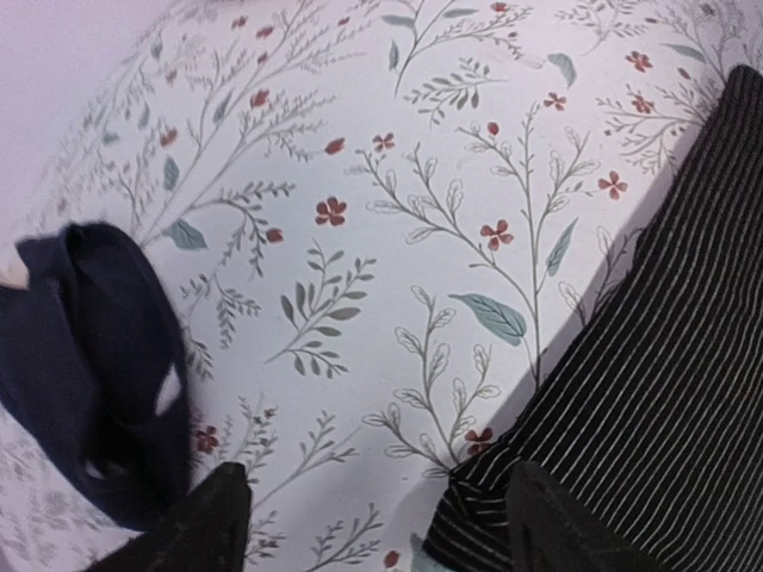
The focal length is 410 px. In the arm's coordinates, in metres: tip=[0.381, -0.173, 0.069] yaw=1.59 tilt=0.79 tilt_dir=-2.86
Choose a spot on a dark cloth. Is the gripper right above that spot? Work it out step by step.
Dark cloth: at (91, 342)
Spot straight below the gripper: (419, 455)
Offset right in the picture ~ -0.190 m
Offset up in the picture ~ 0.047 m
Picture right, in the arm's axes = (cos(yaw), sin(yaw)) = (cos(1.59), sin(1.59)) = (-0.019, 1.000)
Picture up, in the arm's axes = (-sin(yaw), cos(yaw)) = (-1.000, -0.019)
Move = offset right * picture right + offset up * picture up = -0.190 * (-0.019, 1.000) + 0.047 * (-1.000, -0.019) = (-0.043, -0.191) m
New position = tip + move = (0.381, -0.173) + (-0.043, -0.191) = (0.338, -0.364) m
Length of the move = sqrt((-0.043)**2 + (-0.191)**2) = 0.196 m
Lined up (within 0.02 m)? 0.196 >= 0.02, so no
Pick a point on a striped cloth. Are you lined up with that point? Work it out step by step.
Striped cloth: at (645, 420)
Spot straight below the gripper: (419, 455)
Offset right in the picture ~ 0.090 m
Offset up in the picture ~ 0.008 m
Picture right, in the arm's axes = (cos(yaw), sin(yaw)) = (cos(1.59), sin(1.59)) = (-0.019, 1.000)
Picture up, in the arm's axes = (-sin(yaw), cos(yaw)) = (-1.000, -0.019)
Move = offset right * picture right + offset up * picture up = 0.090 * (-0.019, 1.000) + 0.008 * (-1.000, -0.019) = (-0.010, 0.090) m
New position = tip + move = (0.381, -0.173) + (-0.010, 0.090) = (0.371, -0.083) m
Length of the move = sqrt((-0.010)**2 + 0.090**2) = 0.091 m
Lined up (within 0.02 m)? 0.091 >= 0.02, so no
